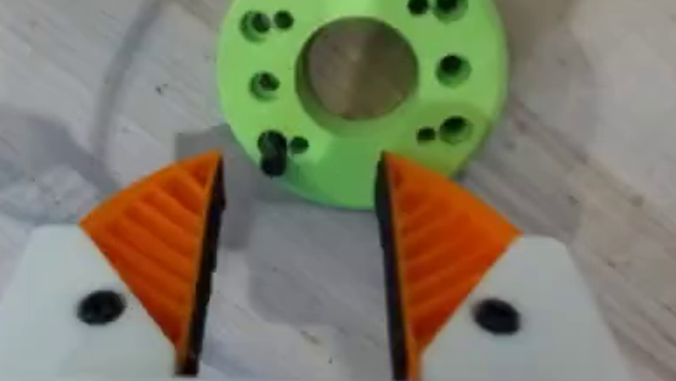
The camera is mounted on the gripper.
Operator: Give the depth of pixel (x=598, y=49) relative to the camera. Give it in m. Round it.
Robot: 0.21
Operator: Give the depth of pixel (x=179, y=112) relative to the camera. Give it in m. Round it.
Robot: 0.23
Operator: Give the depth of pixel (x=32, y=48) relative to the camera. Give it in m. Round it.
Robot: 0.22
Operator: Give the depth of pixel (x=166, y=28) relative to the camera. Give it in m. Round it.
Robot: 0.21
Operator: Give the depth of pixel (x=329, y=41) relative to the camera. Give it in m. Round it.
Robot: 0.21
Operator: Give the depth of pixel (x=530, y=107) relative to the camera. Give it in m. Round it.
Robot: 0.22
